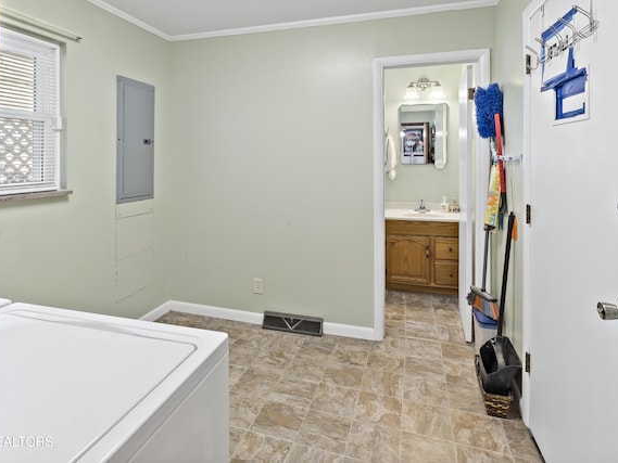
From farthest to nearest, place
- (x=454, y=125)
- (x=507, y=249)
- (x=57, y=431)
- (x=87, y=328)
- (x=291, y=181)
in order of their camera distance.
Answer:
(x=454, y=125) > (x=291, y=181) > (x=507, y=249) > (x=87, y=328) > (x=57, y=431)

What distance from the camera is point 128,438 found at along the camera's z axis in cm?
66

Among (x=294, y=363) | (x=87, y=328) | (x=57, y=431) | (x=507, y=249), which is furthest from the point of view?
(x=294, y=363)

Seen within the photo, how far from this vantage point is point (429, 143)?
459 cm

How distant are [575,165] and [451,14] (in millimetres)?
1876

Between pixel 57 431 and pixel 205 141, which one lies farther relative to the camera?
pixel 205 141

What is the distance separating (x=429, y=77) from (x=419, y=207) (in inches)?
57.8

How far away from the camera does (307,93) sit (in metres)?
3.13

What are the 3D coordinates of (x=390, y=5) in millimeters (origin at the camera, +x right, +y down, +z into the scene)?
(571, -1588, 2809)

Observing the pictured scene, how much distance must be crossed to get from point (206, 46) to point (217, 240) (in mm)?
1658

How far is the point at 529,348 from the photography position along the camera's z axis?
76.8 inches

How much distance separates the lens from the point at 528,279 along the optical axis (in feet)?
6.34

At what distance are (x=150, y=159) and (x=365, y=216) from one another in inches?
72.5

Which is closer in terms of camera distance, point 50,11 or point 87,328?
point 87,328

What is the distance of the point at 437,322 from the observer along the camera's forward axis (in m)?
3.53

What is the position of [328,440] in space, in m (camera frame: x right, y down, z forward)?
(0.09, 1.03, 1.96)

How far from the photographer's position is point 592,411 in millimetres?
1353

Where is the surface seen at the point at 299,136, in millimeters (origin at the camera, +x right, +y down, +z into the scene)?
(-80, -763, 3175)

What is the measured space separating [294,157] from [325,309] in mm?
1259

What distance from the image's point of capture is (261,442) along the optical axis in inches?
76.2

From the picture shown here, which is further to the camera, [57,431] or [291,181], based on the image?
[291,181]

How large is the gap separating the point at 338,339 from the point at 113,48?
2744 mm

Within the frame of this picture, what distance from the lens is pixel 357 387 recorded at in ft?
8.01
